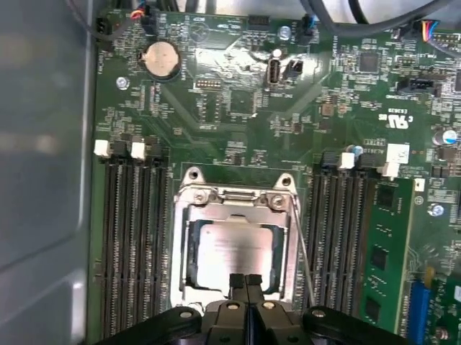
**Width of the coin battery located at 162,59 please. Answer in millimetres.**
21 mm.

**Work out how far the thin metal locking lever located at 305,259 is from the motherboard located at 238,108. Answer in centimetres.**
10.1 cm.

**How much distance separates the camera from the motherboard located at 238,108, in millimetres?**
171 mm.

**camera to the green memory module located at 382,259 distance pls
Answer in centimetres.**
15.4 cm.

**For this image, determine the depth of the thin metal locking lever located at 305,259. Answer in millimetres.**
174 mm.

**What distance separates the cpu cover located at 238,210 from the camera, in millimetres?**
167 mm.

